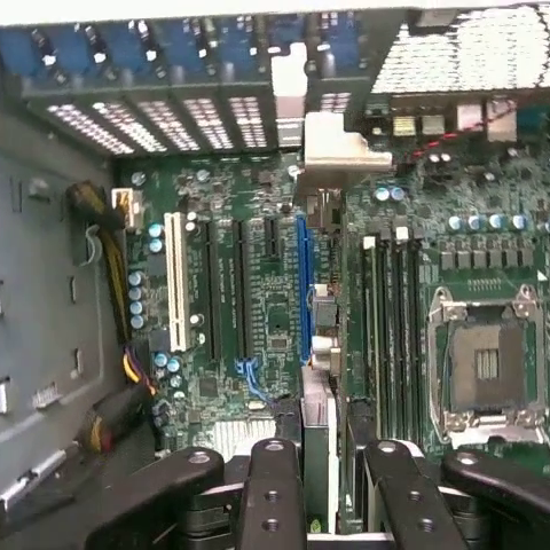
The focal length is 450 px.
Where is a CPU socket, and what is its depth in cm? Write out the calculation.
Pixel: (486, 363)
Opposite edges: (483, 301), (489, 438)
Apparent size = √((489 - 483)² + (438 - 301)²) = 137 px
Actual size ≈ 8.7 cm
Depth = focal length × actual size / apparent size = 450 × 8.7 / 137 = 28.6 cm
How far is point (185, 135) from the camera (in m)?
0.249
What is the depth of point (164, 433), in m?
0.293
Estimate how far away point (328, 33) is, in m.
0.169
